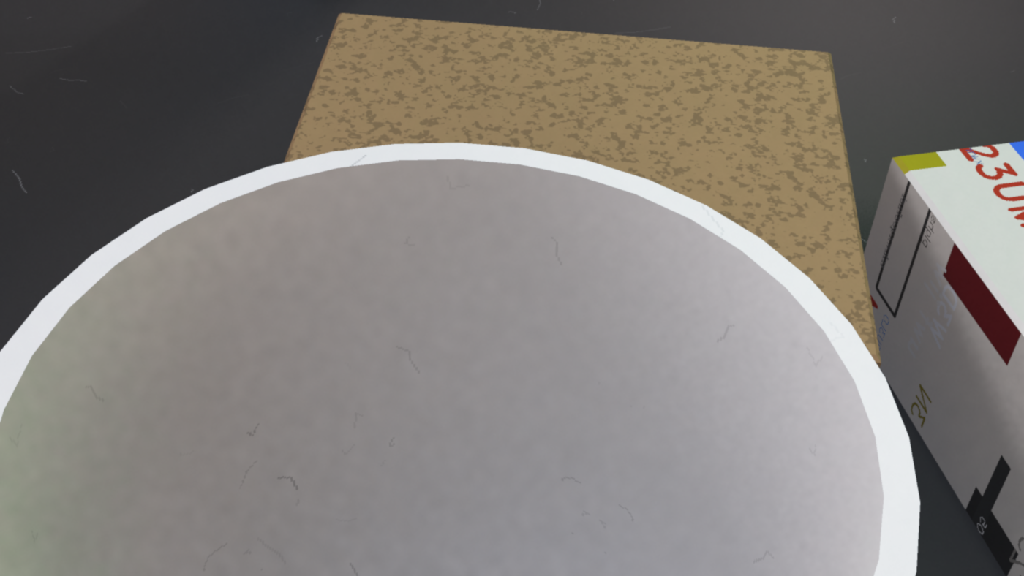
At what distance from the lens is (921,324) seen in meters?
0.231

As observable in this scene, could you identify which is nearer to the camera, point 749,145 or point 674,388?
point 674,388

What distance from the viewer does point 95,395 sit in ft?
0.418

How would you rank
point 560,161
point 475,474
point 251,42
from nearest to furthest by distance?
point 560,161 → point 475,474 → point 251,42

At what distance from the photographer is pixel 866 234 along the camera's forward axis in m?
0.279

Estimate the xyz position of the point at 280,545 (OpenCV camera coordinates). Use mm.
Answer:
(-29, 33, 163)

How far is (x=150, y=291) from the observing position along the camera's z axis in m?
0.131

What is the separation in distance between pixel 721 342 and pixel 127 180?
0.184 metres

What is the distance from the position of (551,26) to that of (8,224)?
5.72 inches

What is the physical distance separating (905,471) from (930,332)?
124mm

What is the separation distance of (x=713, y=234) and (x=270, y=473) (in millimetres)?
62

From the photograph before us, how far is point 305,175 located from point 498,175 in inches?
0.83

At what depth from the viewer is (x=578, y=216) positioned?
142 mm

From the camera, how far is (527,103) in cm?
22.6

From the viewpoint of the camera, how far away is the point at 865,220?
28.3 centimetres

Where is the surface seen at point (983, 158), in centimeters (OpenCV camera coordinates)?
(8.5, -2.3, 23.2)

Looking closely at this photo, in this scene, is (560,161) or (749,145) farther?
(749,145)

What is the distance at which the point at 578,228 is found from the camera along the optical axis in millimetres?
143

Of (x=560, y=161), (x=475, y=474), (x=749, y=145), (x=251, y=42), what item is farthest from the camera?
(x=251, y=42)

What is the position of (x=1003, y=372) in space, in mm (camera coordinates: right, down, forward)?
(79, 14, 207)

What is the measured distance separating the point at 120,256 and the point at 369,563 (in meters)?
0.065

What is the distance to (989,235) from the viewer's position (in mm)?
216
